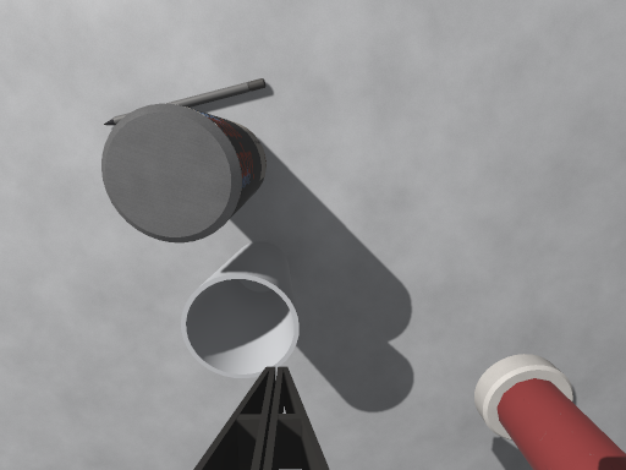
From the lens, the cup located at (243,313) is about 265 mm away.
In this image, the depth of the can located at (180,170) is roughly 154 mm.
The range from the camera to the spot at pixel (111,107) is 258 mm.
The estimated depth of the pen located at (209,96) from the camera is 251 mm.
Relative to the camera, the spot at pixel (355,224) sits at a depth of 289 mm.
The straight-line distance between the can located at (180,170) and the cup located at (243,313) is 145 mm.
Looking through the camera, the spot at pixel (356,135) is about 269 mm away.
